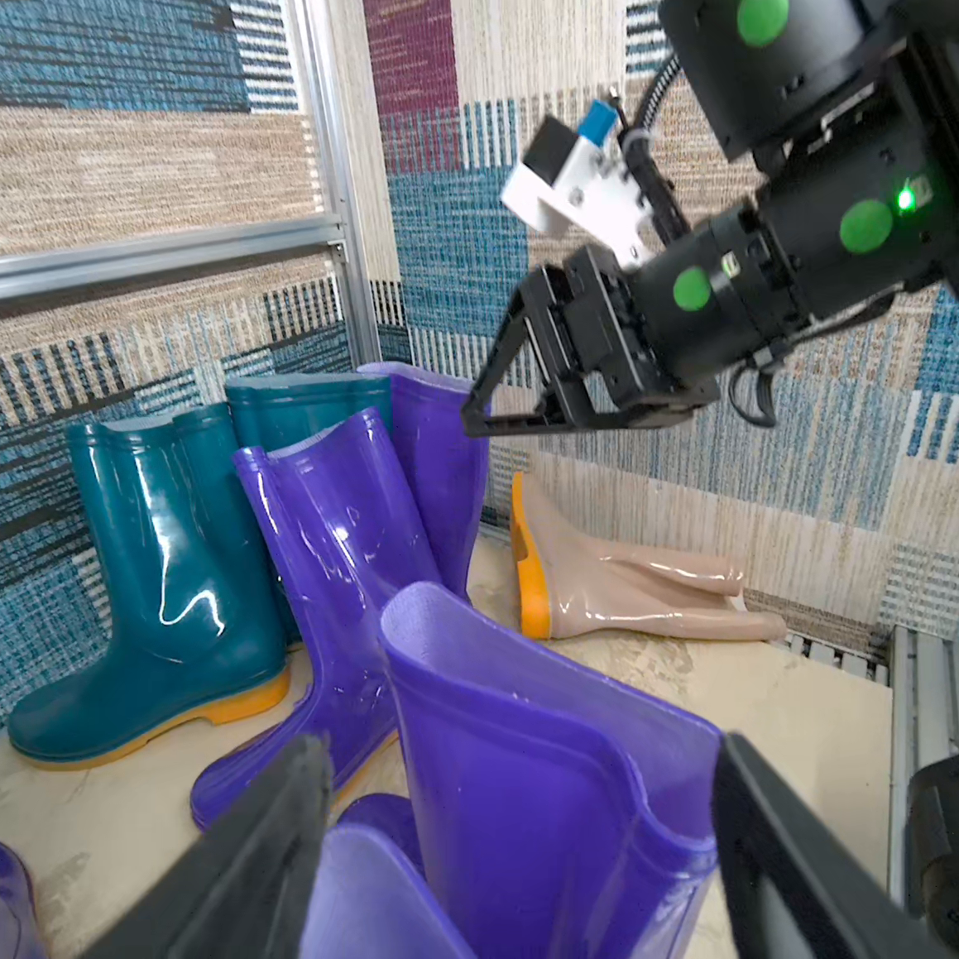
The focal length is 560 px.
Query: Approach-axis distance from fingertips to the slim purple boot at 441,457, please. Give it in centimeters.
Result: About 38.8 cm
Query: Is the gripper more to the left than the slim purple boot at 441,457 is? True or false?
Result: False
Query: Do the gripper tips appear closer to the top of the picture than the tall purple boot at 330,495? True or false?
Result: False
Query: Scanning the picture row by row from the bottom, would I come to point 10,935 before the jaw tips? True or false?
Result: True
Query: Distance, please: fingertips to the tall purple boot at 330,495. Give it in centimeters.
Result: About 42.9 cm
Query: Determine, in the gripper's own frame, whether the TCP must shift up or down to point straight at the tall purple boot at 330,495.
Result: Down
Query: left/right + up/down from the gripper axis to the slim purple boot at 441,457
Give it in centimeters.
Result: Left: 7.4 cm, then down: 14.8 cm
